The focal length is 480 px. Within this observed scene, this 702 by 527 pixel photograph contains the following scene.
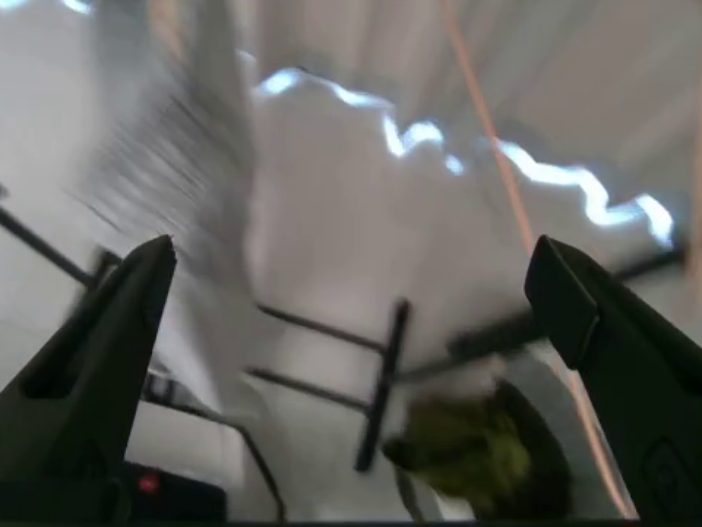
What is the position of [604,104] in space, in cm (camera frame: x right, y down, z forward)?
(58.5, -36.8, 114.3)

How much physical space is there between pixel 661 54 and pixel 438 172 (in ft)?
1.816

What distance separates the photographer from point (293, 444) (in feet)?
3.522

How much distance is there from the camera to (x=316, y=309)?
1174 millimetres

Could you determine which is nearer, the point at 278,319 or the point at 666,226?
the point at 278,319

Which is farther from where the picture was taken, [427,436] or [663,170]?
[663,170]

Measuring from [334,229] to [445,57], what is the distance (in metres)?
0.485

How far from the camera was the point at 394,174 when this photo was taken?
133.2cm

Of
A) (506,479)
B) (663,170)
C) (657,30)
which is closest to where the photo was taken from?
(506,479)

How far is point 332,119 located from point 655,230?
976mm

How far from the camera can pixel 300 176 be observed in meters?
1.279

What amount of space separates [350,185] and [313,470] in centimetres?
72.0

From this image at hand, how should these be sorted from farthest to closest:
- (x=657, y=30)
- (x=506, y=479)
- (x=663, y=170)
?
(x=663, y=170)
(x=657, y=30)
(x=506, y=479)

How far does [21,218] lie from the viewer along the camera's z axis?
111.9 centimetres

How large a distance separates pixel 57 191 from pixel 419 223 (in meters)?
0.939

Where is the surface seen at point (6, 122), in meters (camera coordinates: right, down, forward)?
(-0.910, -0.374, 1.190)

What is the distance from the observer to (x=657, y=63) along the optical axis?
99.3cm

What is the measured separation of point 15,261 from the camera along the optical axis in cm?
108.6

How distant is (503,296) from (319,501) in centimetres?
67.8

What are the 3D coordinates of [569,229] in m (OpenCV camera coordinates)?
(0.605, -0.096, 1.371)

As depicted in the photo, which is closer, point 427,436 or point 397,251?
point 427,436

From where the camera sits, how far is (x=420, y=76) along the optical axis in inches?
46.89

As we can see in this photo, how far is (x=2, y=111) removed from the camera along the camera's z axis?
3.924 ft
